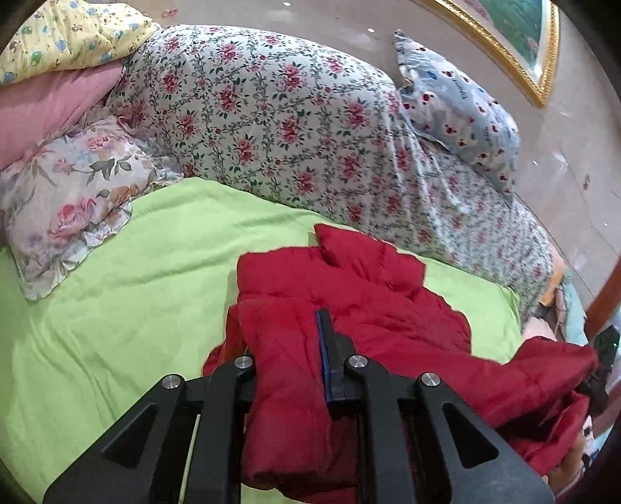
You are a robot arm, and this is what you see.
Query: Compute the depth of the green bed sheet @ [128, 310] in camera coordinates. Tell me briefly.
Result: 257 millimeters or so.
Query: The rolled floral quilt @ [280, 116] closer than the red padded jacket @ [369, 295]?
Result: nope
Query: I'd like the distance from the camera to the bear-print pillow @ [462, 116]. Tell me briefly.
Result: 405 millimeters from the camera.
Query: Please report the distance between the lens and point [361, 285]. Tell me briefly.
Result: That's 345 millimeters.
